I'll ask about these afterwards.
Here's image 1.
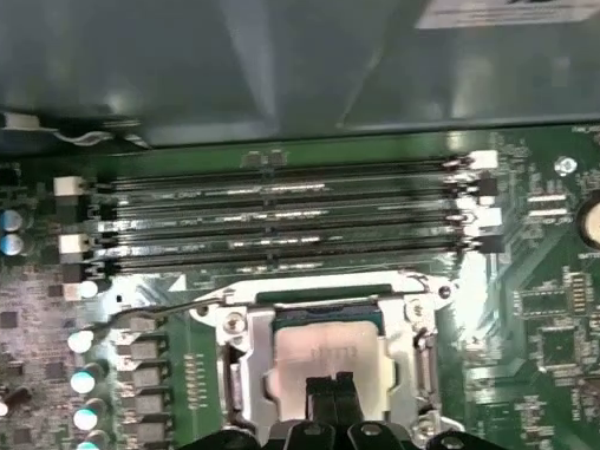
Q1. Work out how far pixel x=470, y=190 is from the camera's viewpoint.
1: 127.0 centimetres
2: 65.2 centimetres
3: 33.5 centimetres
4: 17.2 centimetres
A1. 4

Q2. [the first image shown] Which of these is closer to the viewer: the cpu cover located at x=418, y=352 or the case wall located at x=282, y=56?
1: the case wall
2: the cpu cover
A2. 1

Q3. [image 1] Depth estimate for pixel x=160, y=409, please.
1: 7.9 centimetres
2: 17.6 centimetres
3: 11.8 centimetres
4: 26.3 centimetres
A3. 2

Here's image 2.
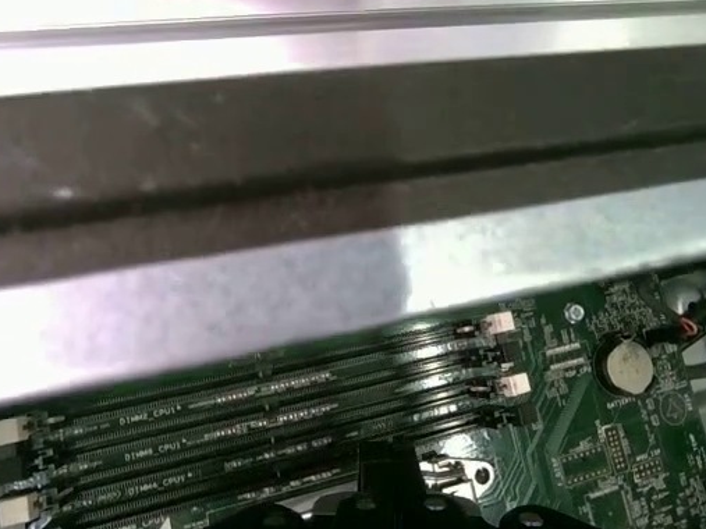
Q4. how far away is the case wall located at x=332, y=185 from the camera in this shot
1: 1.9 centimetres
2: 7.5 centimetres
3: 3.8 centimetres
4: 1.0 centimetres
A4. 3

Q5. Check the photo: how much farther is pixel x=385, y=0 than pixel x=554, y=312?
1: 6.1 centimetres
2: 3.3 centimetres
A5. 2

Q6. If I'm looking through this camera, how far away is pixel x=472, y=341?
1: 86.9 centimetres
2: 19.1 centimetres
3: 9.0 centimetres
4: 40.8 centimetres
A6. 2

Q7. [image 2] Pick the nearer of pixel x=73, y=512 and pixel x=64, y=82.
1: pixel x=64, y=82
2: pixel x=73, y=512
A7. 2

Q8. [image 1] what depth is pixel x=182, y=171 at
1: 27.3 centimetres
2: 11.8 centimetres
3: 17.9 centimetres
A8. 3

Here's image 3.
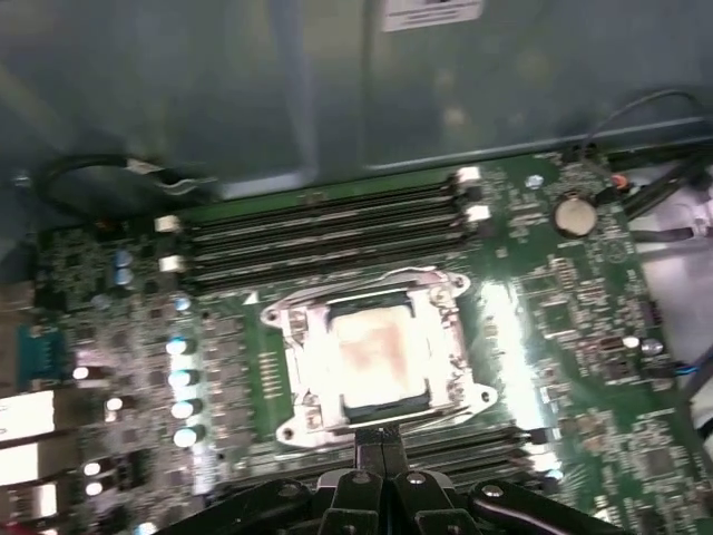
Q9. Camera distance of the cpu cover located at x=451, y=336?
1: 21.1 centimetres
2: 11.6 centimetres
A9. 1

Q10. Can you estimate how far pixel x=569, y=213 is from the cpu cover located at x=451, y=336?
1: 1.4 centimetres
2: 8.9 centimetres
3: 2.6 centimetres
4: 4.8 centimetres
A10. 2

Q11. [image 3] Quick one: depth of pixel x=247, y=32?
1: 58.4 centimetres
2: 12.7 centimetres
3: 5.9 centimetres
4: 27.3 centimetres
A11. 2

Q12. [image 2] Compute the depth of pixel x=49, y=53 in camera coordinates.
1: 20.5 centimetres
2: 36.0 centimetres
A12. 1

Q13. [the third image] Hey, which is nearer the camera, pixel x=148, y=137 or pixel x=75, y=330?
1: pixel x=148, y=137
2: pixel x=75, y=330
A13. 1

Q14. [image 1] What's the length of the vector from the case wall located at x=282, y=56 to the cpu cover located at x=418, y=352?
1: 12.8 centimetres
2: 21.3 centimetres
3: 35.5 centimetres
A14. 1

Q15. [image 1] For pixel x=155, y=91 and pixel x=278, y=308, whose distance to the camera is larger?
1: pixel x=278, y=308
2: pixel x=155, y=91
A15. 1

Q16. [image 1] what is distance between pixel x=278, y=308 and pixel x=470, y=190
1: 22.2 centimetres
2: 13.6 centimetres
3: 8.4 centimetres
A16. 3

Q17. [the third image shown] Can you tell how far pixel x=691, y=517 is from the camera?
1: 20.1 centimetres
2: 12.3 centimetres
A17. 1

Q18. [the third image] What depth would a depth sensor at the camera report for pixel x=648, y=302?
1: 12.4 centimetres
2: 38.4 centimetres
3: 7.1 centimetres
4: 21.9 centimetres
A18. 4

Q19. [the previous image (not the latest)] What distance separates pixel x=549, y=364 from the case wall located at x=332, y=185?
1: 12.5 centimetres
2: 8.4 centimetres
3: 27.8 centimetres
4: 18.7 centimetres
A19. 4

